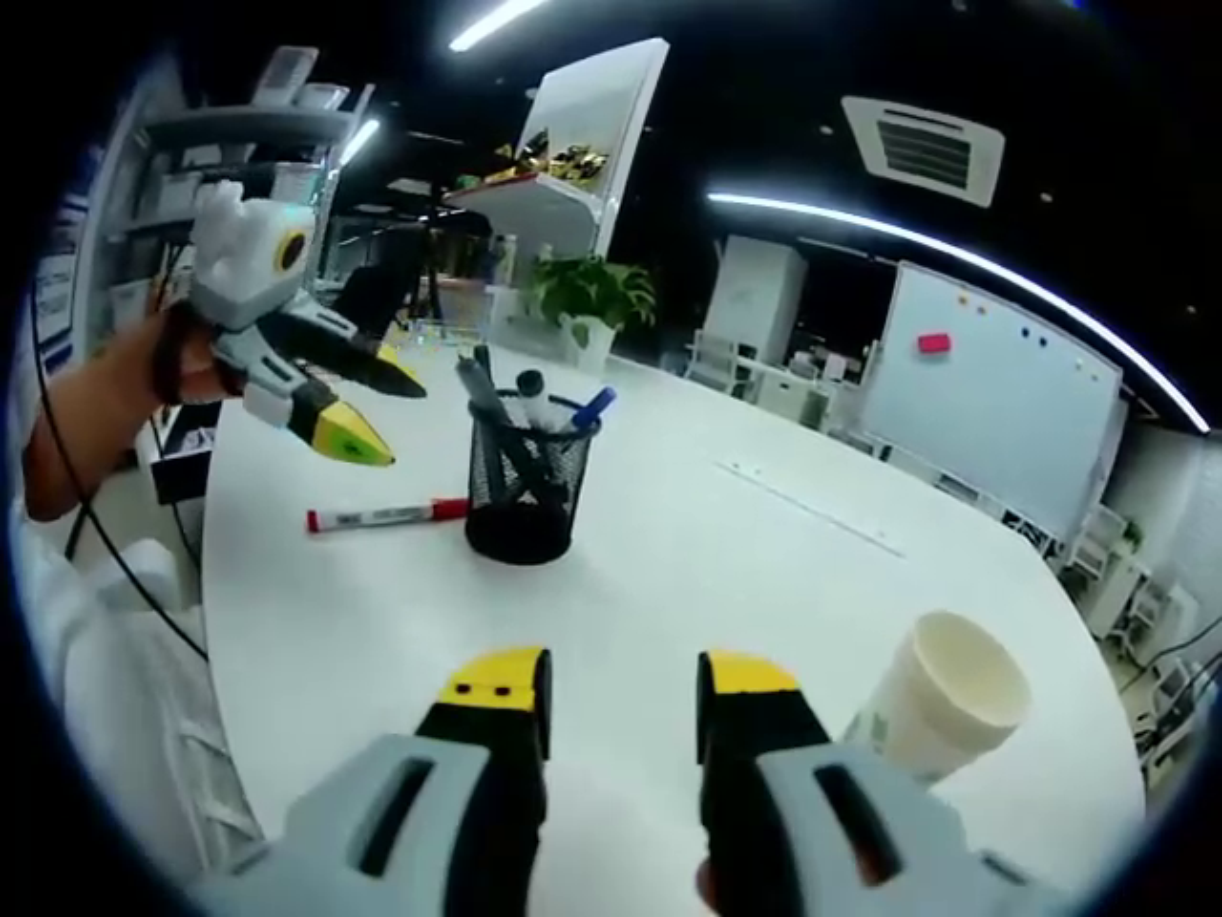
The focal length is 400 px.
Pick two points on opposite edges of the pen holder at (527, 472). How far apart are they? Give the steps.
Physical size ≈ 7.5 cm
Edge pixels: (468, 480), (579, 496)
Size in pixels = √((579 - 468)² + (496 - 480)²) = 112 px
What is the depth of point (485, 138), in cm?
292.7
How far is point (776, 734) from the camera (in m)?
0.061
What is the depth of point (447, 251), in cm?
150.2
